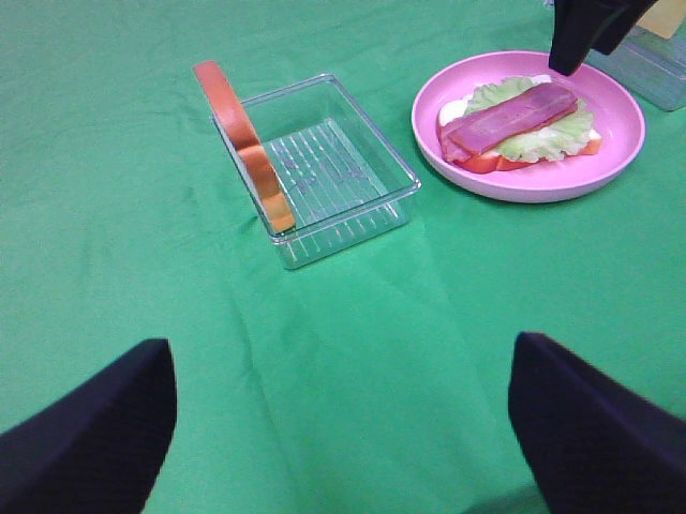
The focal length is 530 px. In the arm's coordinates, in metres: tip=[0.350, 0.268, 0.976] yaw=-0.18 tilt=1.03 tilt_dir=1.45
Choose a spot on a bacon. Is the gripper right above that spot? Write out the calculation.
Bacon: at (475, 133)
Going straight down, the gripper lands: below the picture
Gap right in the picture ≈ 0.108 m
Gap up in the picture ≈ 0.327 m
Picture right, in the arm's axes = (cos(yaw), sin(yaw)) = (cos(-0.18), sin(-0.18)) = (0.984, -0.179)
Picture up, in the arm's axes = (-sin(yaw), cos(yaw)) = (0.179, 0.984)
Move = gap right * picture right + gap up * picture up = 0.108 * (0.984, -0.179) + 0.327 * (0.179, 0.984) = (0.165, 0.302) m
New position = tip + move = (0.350, 0.268) + (0.165, 0.302) = (0.515, 0.570) m
Length of the move = sqrt(0.165^2 + 0.302^2) = 0.344 m
Lined up (within 0.02 m)? 0.344 >= 0.02, so no
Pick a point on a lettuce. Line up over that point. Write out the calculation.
Lettuce: at (561, 139)
Going straight down, the gripper lands: below the picture
Gap right in the picture ≈ 0.185 m
Gap up in the picture ≈ 0.319 m
Picture right, in the arm's axes = (cos(yaw), sin(yaw)) = (cos(-0.18), sin(-0.18)) = (0.984, -0.179)
Picture up, in the arm's axes = (-sin(yaw), cos(yaw)) = (0.179, 0.984)
Move = gap right * picture right + gap up * picture up = 0.185 * (0.984, -0.179) + 0.319 * (0.179, 0.984) = (0.239, 0.281) m
New position = tip + move = (0.350, 0.268) + (0.239, 0.281) = (0.589, 0.549) m
Length of the move = sqrt(0.239^2 + 0.281^2) = 0.369 m
Already lined up (within 0.02 m)? 0.369 >= 0.02, so no
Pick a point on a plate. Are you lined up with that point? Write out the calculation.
Plate: at (572, 177)
Going straight down, the gripper lands: below the picture
Gap right in the picture ≈ 0.193 m
Gap up in the picture ≈ 0.291 m
Picture right, in the arm's axes = (cos(yaw), sin(yaw)) = (cos(-0.18), sin(-0.18)) = (0.984, -0.179)
Picture up, in the arm's axes = (-sin(yaw), cos(yaw)) = (0.179, 0.984)
Move = gap right * picture right + gap up * picture up = 0.193 * (0.984, -0.179) + 0.291 * (0.179, 0.984) = (0.242, 0.252) m
New position = tip + move = (0.350, 0.268) + (0.242, 0.252) = (0.592, 0.520) m
Length of the move = sqrt(0.242^2 + 0.252^2) = 0.349 m
Lined up (within 0.02 m)? 0.349 >= 0.02, so no
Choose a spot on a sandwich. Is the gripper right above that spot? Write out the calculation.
Sandwich: at (520, 122)
Going straight down, the gripper lands: below the picture
Gap right in the picture ≈ 0.148 m
Gap up in the picture ≈ 0.329 m
Picture right, in the arm's axes = (cos(yaw), sin(yaw)) = (cos(-0.18), sin(-0.18)) = (0.984, -0.179)
Picture up, in the arm's axes = (-sin(yaw), cos(yaw)) = (0.179, 0.984)
Move = gap right * picture right + gap up * picture up = 0.148 * (0.984, -0.179) + 0.329 * (0.179, 0.984) = (0.205, 0.297) m
New position = tip + move = (0.350, 0.268) + (0.205, 0.297) = (0.555, 0.565) m
Length of the move = sqrt(0.205^2 + 0.297^2) = 0.361 m
Lined up (within 0.02 m)? 0.361 >= 0.02, so no
